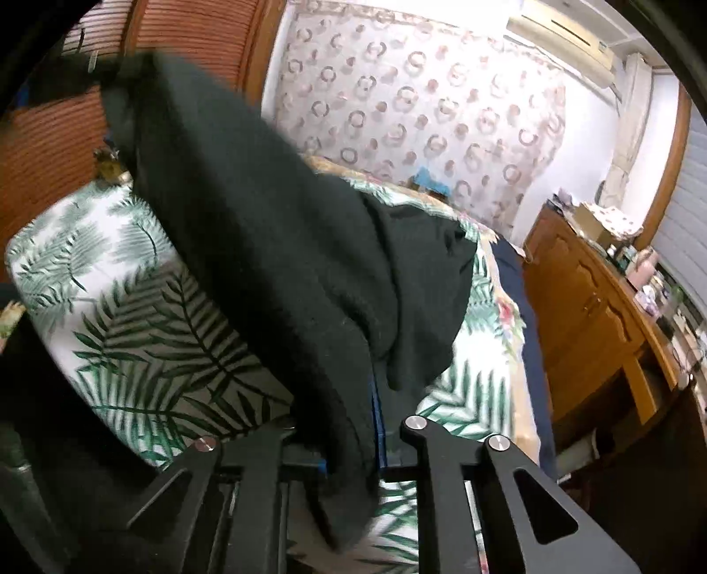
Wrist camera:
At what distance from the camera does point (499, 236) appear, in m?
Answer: 1.355
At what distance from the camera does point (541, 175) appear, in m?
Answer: 1.560
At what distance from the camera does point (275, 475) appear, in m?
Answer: 0.057
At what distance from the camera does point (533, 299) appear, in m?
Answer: 1.538
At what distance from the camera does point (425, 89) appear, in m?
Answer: 1.516
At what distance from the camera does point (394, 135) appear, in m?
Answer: 1.810
